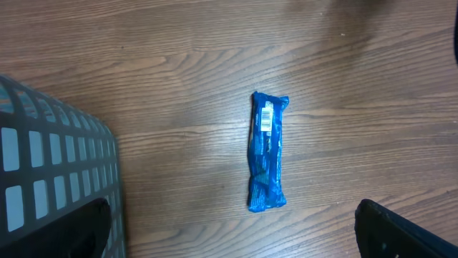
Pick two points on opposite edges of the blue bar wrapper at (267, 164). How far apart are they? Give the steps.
Actual size ≈ 18.1 cm
Edges: (266, 208), (269, 95)
Apparent size = √((269 - 266)² + (208 - 95)²) = 113 px
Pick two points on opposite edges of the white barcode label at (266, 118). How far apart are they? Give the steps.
Actual size ≈ 3.9 cm
Edges: (265, 131), (267, 106)
Apparent size = √((267 - 265)² + (131 - 106)²) = 25 px
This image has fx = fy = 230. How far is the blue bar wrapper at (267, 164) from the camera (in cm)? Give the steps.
Depth = focal length · actual size / apparent size = 230 · 18.1 / 113 = 36.8 cm
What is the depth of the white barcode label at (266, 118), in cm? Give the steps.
Depth = focal length · actual size / apparent size = 230 · 3.9 / 25 = 35.9 cm
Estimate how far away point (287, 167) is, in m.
0.39
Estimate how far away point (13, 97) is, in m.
0.16
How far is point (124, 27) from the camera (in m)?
0.39
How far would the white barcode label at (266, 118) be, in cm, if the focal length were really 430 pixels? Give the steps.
Depth = focal length · actual size / apparent size = 430 · 3.9 / 25 = 67.1 cm
